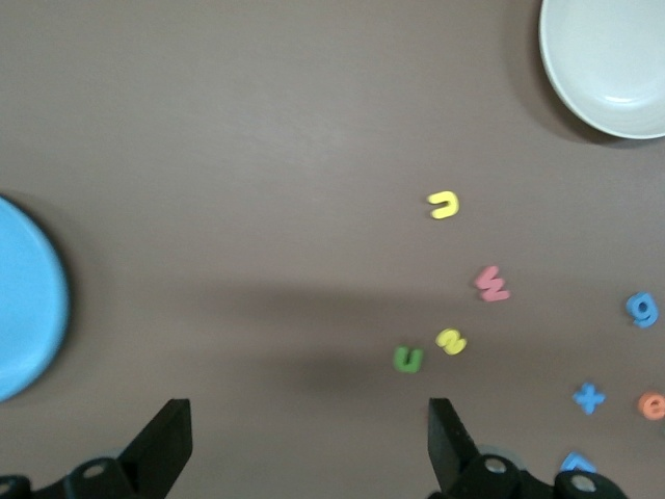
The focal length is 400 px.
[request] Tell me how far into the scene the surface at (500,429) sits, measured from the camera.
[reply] About 415 mm.
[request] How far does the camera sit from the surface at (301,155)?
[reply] About 365 mm.
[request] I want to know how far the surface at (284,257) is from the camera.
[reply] About 374 mm.
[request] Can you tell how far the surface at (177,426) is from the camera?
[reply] About 137 mm.
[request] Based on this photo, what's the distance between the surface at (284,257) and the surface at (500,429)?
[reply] About 286 mm.
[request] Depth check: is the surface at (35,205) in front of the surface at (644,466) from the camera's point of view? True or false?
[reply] True.
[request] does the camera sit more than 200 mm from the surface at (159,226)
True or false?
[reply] True.
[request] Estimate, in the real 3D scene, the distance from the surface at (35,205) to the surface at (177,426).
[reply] About 314 mm.
